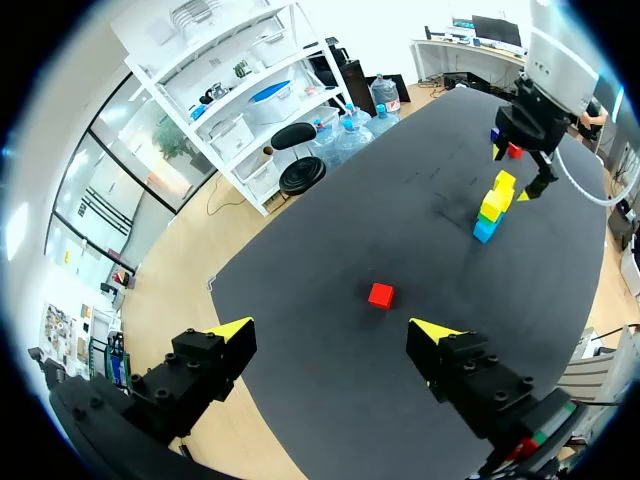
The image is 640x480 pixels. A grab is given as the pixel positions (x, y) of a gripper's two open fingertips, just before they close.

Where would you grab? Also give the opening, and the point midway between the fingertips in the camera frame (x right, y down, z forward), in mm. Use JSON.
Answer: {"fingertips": [[367, 295], [398, 302]], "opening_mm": 53, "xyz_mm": [83, 86, 318]}

